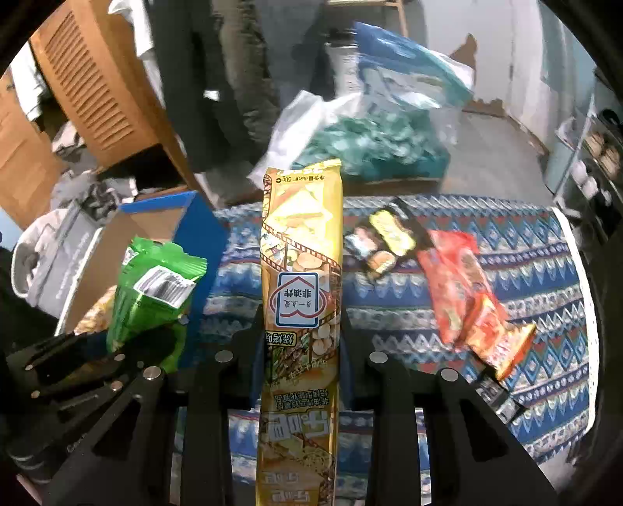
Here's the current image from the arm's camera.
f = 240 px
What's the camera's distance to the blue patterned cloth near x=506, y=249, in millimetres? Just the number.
264

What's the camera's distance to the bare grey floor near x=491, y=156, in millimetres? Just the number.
870

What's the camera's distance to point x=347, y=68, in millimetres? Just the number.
506

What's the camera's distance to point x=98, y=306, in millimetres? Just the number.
258

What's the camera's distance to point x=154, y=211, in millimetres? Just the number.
352

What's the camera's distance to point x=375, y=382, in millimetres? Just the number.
68

